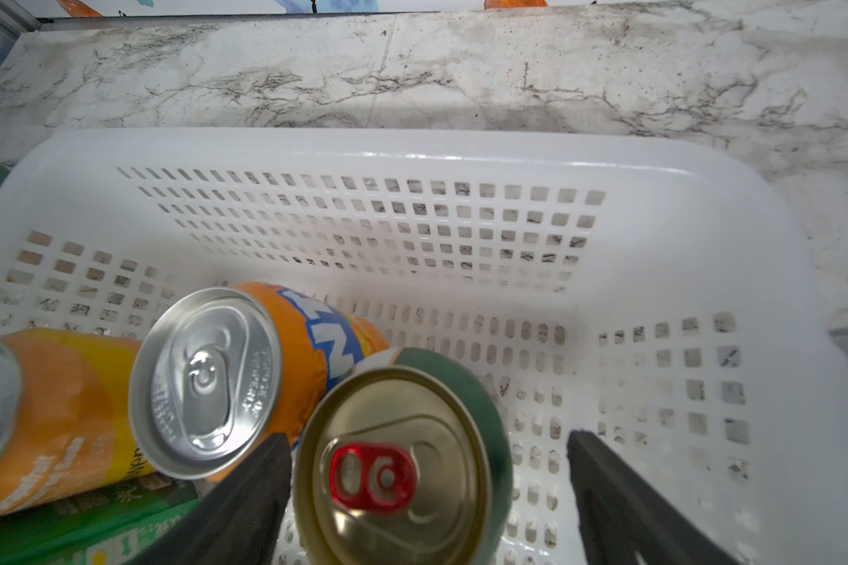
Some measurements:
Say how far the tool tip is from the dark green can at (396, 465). 0.014m.
